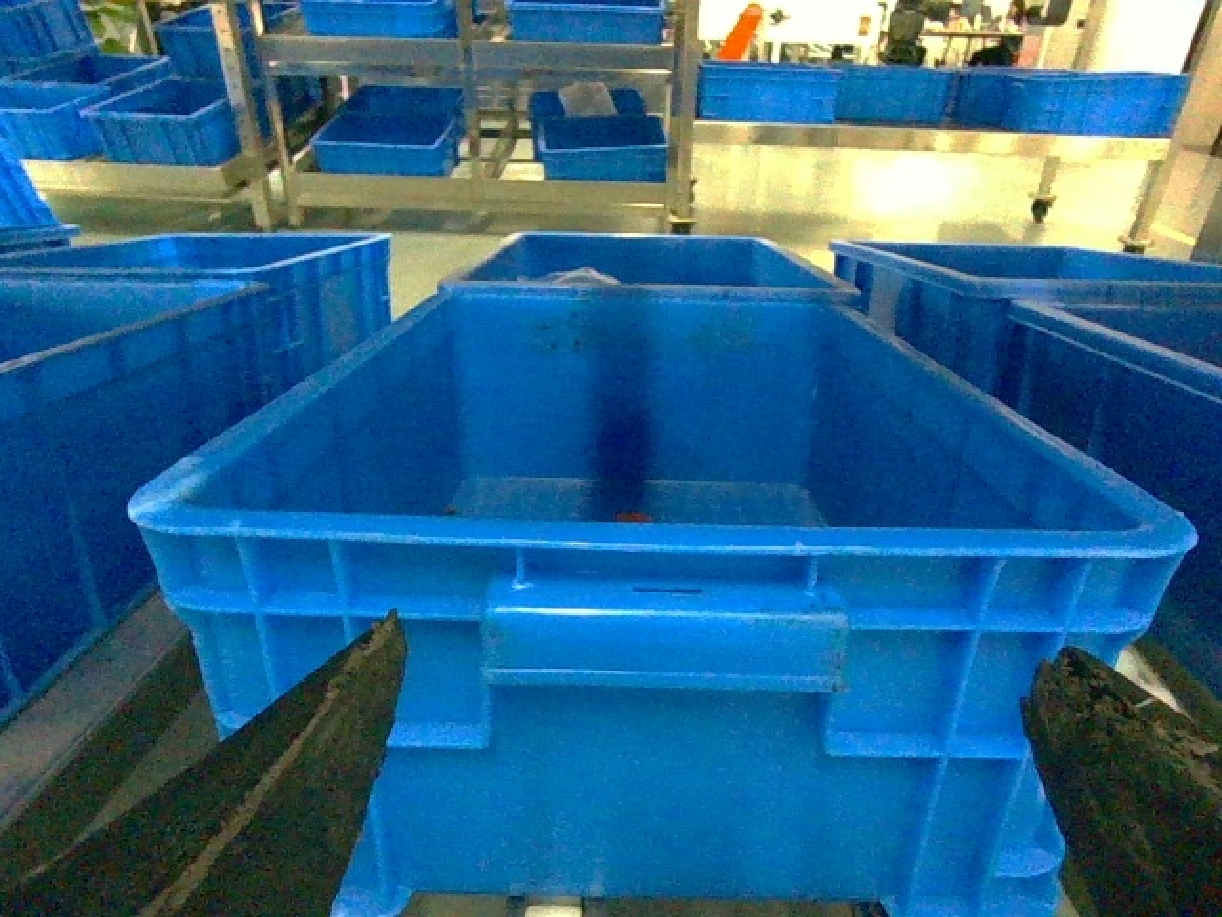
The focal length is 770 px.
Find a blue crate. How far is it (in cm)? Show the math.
Pixel: (766, 667)
Edge pixels: (168, 601), (1158, 601)
Span in the image = 1158 - 168 = 990 px
Real span: about 29.8 cm
Depth = focal length * real span / span in the image = 770 * 29.8 / 990 = 23.2 cm
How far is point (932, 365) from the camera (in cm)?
41.4
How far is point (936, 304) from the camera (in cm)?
72.7
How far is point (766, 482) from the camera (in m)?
0.66
